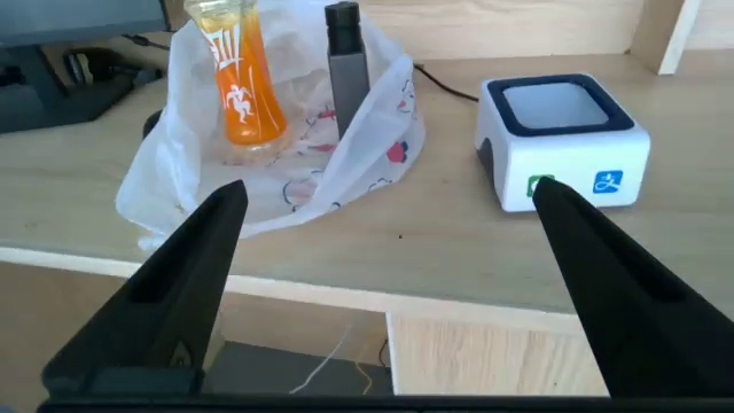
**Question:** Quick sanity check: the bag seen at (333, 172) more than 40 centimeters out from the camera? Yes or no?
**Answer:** No.

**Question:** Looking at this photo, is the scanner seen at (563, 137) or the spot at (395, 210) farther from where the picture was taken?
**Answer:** The spot at (395, 210).

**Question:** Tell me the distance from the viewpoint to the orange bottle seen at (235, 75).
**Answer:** 36.8 centimeters.

